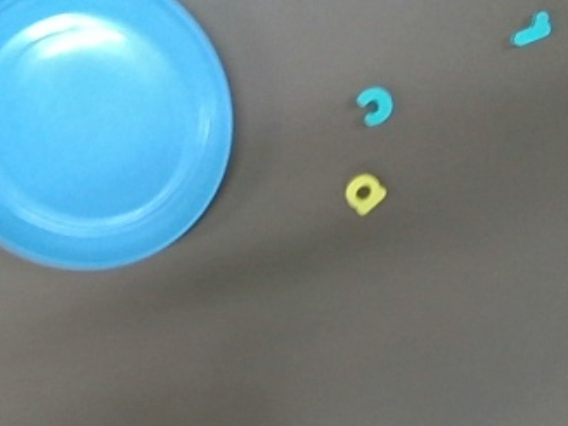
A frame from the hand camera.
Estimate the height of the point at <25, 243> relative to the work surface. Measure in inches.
0.6 inches

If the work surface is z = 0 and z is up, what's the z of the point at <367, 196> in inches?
0.0 inches

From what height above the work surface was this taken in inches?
18.2 inches

